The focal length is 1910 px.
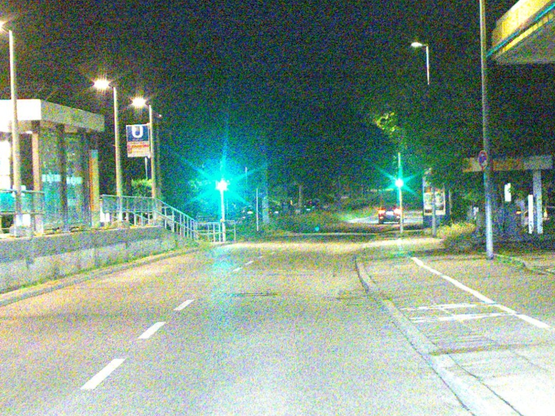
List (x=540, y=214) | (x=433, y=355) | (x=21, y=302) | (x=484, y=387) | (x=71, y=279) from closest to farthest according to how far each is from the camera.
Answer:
(x=484, y=387), (x=433, y=355), (x=21, y=302), (x=71, y=279), (x=540, y=214)

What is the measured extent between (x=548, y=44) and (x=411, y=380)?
25.8 metres

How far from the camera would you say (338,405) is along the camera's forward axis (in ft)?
47.6

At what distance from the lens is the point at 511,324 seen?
22159 millimetres

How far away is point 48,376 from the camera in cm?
1761

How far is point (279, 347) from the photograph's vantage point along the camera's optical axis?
2091 cm

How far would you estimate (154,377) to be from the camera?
1727cm

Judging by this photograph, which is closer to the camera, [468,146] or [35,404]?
[35,404]

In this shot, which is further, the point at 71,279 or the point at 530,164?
the point at 530,164

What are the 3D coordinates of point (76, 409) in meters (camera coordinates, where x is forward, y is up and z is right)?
(14.45, -1.52, -1.52)

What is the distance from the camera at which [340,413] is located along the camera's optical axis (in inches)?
548

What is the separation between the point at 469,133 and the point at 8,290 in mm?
31600

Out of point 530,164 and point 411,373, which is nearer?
point 411,373

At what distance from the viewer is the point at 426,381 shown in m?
16.3

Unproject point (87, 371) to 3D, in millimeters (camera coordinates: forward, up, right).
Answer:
(18283, -1549, -1823)

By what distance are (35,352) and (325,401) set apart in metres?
6.74

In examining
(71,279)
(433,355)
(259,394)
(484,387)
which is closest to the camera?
(484,387)

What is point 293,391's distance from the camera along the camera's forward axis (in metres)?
15.7

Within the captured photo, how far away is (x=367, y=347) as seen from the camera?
67.1 ft

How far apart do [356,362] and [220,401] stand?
12.7 ft

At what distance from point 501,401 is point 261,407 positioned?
1968 mm

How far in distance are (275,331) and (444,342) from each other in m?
3.86

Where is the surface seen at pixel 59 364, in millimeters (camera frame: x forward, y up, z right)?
(19121, -1558, -2176)
